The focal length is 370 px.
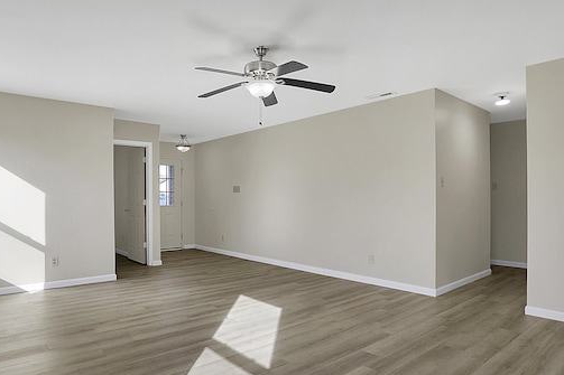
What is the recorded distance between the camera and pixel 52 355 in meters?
2.84

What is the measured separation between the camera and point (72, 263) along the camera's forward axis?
5118 mm

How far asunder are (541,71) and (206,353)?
14.2 feet

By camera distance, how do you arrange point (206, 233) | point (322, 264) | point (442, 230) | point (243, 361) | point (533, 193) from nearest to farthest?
point (243, 361), point (533, 193), point (442, 230), point (322, 264), point (206, 233)

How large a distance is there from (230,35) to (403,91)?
8.87 ft

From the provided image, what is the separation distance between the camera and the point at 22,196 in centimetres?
472

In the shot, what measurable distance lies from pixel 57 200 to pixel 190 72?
9.10 ft

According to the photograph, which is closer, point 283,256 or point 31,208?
point 31,208

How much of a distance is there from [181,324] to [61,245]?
259cm

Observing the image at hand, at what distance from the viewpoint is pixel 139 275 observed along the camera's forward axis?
19.2 ft

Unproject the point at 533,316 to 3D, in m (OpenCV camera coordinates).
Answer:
(2.64, 1.37, 4.05)

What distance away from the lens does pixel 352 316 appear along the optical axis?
13.0ft

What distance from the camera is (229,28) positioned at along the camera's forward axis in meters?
3.00

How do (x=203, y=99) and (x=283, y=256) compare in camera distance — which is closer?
(x=203, y=99)

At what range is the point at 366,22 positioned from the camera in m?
2.98

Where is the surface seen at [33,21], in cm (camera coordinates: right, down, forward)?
(-194, -129, 278)

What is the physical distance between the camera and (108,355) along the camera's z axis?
2.87m

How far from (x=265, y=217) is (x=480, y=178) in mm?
3754

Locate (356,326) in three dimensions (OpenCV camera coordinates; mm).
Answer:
(720, 1367, 3652)

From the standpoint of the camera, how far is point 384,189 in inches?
212

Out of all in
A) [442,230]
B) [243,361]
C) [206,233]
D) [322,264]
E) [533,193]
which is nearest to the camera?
[243,361]

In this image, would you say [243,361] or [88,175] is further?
[88,175]

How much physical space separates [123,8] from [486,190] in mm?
5710
